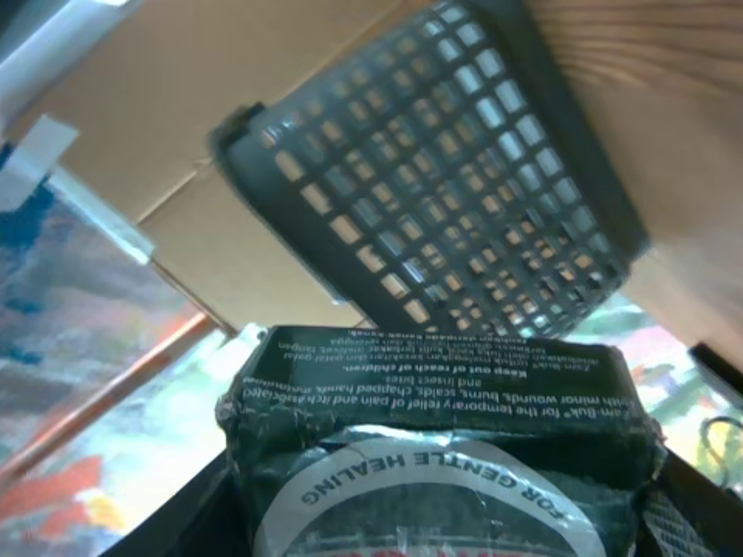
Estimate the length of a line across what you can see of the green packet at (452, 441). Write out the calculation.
Actual span ≈ 5.8 cm
Opposite edges: (228, 441), (657, 441)
Span in pixels = 657 - 228 = 429 px
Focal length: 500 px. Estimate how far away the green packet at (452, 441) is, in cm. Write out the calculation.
Depth = focal length × actual span / span in pixels = 500 × 5.8 / 429 = 6.8 cm
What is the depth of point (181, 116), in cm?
74.3
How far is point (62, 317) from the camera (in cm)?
84.8
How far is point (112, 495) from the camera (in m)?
1.007
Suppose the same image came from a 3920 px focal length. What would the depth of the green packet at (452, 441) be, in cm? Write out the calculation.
Depth = focal length × actual span / span in pixels = 3920 × 5.8 / 429 = 53.0 cm
